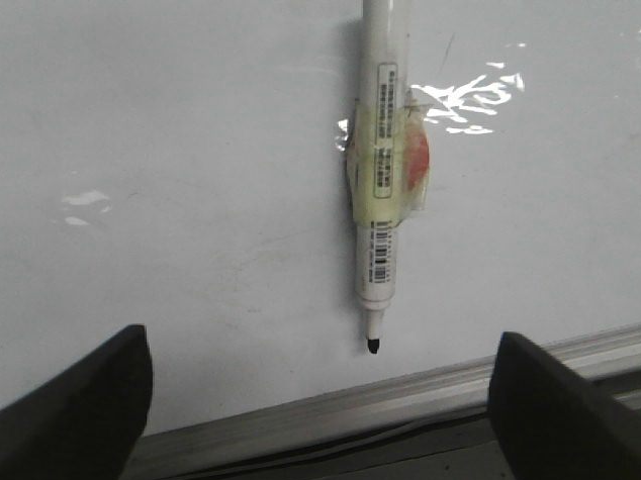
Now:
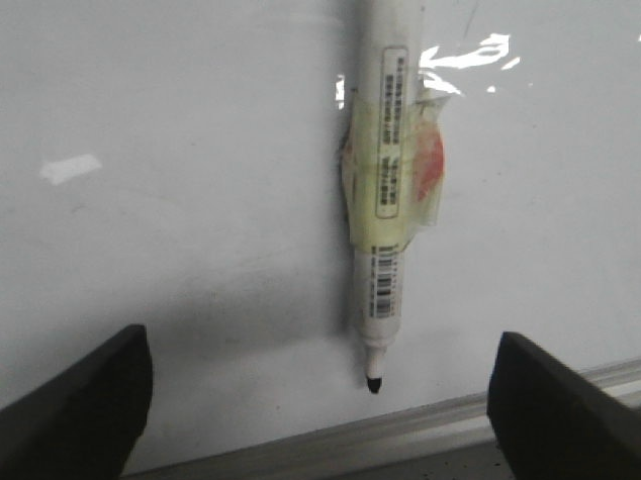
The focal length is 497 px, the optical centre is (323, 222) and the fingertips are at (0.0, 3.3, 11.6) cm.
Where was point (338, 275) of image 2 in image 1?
[344, 254]
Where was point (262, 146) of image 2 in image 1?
[282, 147]
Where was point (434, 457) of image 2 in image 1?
[425, 419]
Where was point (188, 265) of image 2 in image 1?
[220, 243]
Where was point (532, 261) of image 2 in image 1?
[506, 244]
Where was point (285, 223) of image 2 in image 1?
[300, 210]
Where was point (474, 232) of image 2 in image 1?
[457, 220]
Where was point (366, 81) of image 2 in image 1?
[366, 90]
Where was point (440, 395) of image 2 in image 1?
[431, 363]
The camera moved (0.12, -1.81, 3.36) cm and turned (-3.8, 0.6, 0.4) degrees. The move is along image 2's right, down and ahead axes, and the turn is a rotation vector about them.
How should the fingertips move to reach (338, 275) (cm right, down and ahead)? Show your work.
Same point in image 1: (344, 254)
Lens distortion: small
Without the rotation = (344, 254) rotated by (3.8, -0.6, -0.4) degrees = (339, 221)
Disparity in y = 221 - 275 = -54 px
Pixels from centre = 221 - 222 = -1 px
Depth = (focal length · move down - pixels from centre · move ahead) / disparity = (497 · (-1.81) - (-1) · 3.36) / (-54) = (-899.57 - (-3.36)) / (-54) = -896.21 / (-54) = 16.6 cm
Right of the camera = (x - centre x) · depth / focal length = (338 - 323) · 16.6 / 497 = 0.5 cm
Down from the camera = (y - centre y) · depth / focal length = (275 - 222) · 16.6 / 497 = 1.8 cm
From the fingertips = (right, down, depth) - fingertips = (0.5, 1.8, 16.6) - (0.0, 3.3, 11.6) = (0.5, -1.5, 5.0) cm
Is that point where the fingertips would close? no
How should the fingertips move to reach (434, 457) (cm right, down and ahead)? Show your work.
Same point in image 1: (425, 419)
Lens distortion: small
Without the rotation = (425, 419) rotated by (3.8, -0.6, -0.4) degrees = (418, 381)
Disparity in y = 381 - 457 = -76 px
Pixels from centre = 381 - 222 = 159 px
Depth = (focal length · move down - pixels from centre · move ahead) / disparity = (497 · (-1.81) - 159 · 3.36) / (-76) = (-899.57 - 534.24) / (-76) = -1433.81 / (-76) = 18.9 cm
Right of the camera = (x - centre x) · depth / focal length = (434 - 323) · 18.9 / 497 = 4.2 cm
Down from the camera = (y - centre y) · depth / focal length = (457 - 222) · 18.9 / 497 = 8.9 cm
From the fingertips = (right, down, depth) - fingertips = (4.2, 8.9, 18.9) - (0.0, 3.3, 11.6) = (4.2, 5.6, 7.3) cm
Is that point where the fingertips would close? no
